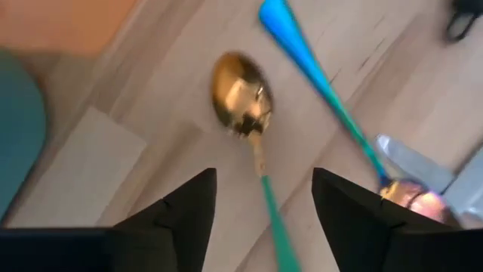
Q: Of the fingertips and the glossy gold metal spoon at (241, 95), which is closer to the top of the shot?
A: the glossy gold metal spoon at (241, 95)
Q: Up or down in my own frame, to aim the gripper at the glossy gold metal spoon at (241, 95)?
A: up
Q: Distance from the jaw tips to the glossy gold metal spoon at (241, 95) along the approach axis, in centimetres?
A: about 4.4 cm
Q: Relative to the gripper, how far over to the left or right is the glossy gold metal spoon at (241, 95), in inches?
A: left: 0.5 in
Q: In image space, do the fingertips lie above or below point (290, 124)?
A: below
